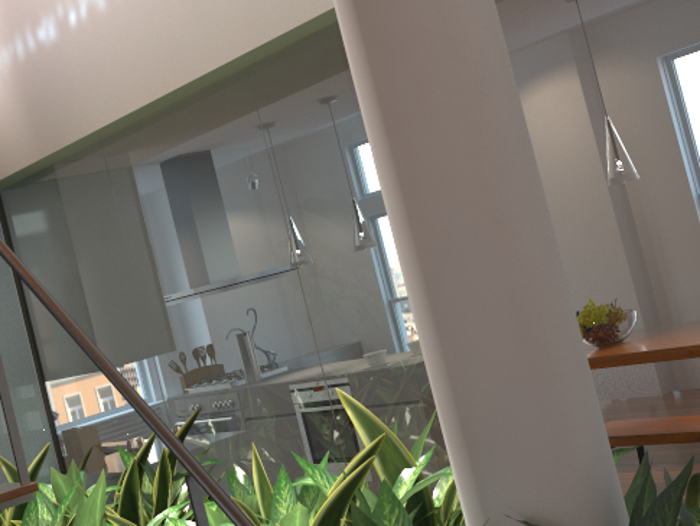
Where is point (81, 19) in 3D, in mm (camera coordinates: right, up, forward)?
(-1084, 983, 5164)

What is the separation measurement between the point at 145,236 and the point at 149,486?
103 cm

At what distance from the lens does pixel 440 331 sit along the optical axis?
2.56 metres

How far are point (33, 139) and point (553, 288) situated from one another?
12.1 ft

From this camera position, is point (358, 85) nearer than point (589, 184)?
Yes

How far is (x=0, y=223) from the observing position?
648 centimetres

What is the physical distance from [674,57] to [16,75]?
4.86m

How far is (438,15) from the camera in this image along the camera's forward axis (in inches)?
98.4

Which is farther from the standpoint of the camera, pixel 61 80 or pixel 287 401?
pixel 61 80

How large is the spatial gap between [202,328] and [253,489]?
0.75 m

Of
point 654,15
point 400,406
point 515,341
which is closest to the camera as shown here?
point 515,341

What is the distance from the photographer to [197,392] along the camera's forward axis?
5.32 meters

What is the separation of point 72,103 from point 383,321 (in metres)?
1.88

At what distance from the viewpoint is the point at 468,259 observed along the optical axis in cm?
250

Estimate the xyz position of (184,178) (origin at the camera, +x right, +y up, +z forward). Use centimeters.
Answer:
(-65, 33, 507)

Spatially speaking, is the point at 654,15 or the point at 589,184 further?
the point at 589,184

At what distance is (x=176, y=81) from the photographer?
4696mm

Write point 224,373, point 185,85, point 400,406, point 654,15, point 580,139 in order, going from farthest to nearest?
point 580,139 → point 654,15 → point 224,373 → point 185,85 → point 400,406

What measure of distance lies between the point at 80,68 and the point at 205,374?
1.35 metres

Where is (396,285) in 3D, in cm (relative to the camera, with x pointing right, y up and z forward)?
(15, -7, 418)

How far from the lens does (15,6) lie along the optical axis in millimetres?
5606

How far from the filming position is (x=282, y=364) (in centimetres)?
479

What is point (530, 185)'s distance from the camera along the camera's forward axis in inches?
101
